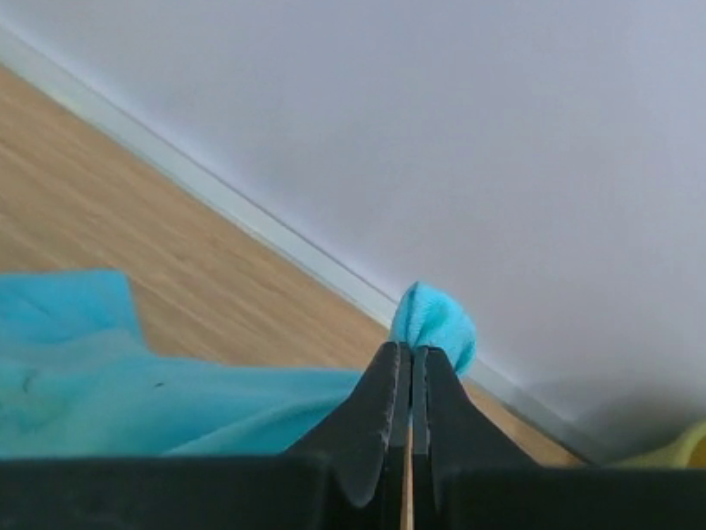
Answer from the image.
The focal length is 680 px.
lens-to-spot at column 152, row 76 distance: 550 mm
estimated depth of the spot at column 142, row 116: 588 mm
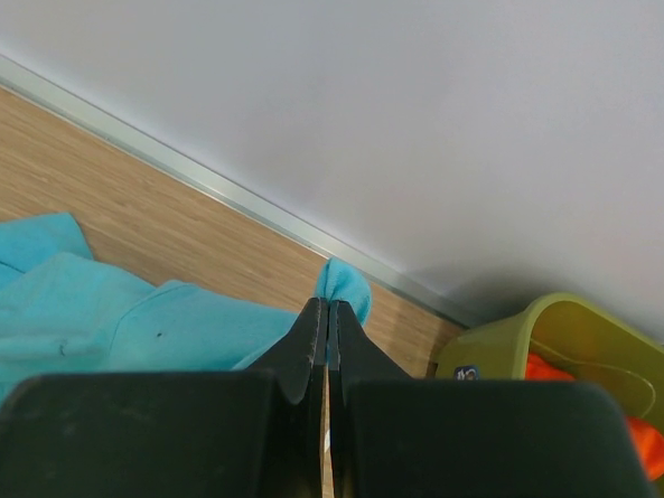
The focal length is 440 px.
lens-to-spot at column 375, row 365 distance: 87 mm
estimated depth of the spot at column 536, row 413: 32 mm
